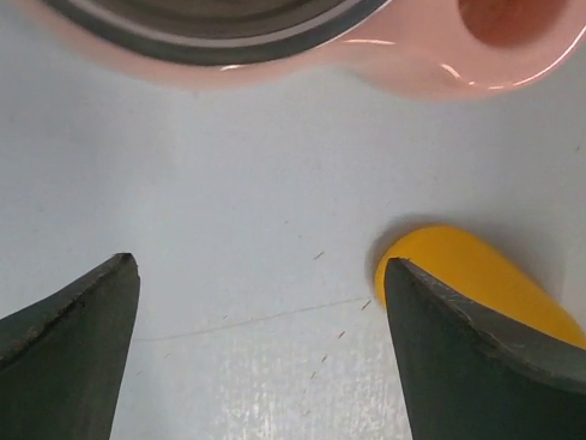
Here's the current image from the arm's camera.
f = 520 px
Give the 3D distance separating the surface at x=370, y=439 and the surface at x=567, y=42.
22.0 centimetres
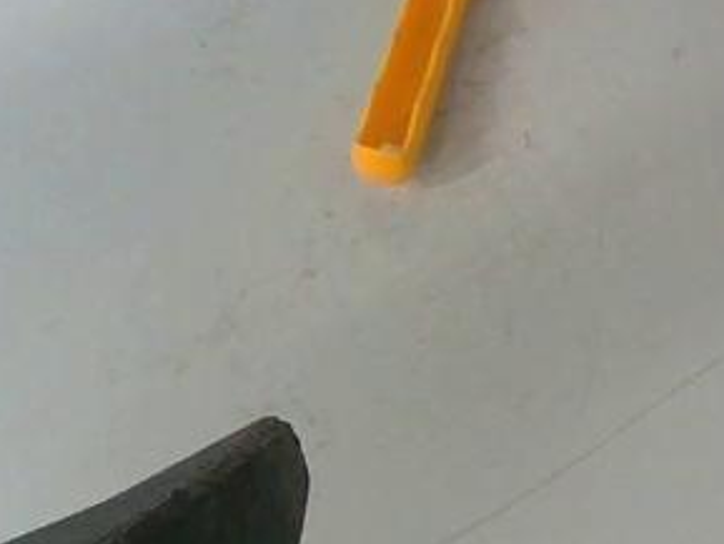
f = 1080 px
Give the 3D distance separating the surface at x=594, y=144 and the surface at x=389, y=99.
8.3 centimetres
